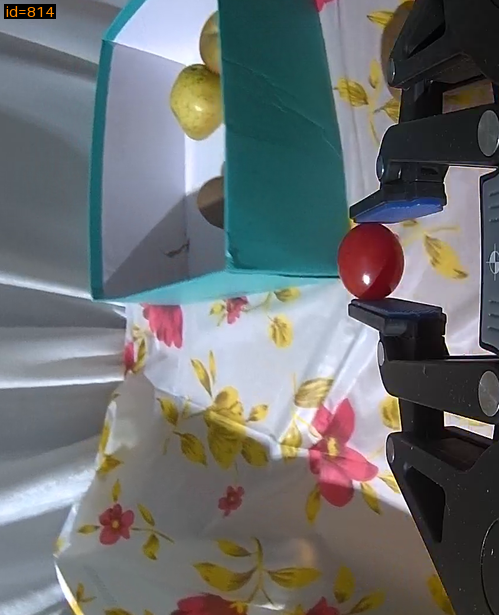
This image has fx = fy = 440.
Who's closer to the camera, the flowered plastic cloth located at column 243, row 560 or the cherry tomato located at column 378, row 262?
the cherry tomato
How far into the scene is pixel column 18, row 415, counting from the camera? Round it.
19 inches
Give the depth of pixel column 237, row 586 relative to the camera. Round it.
12 inches
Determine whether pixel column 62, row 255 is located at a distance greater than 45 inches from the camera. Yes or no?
no
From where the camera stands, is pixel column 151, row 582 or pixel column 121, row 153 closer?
pixel column 151, row 582
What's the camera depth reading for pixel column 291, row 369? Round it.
13 inches
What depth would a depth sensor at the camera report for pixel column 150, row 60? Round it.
17 inches
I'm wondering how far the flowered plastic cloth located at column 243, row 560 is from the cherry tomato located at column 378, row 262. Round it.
12 inches
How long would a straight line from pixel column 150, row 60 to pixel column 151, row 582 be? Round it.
21 inches
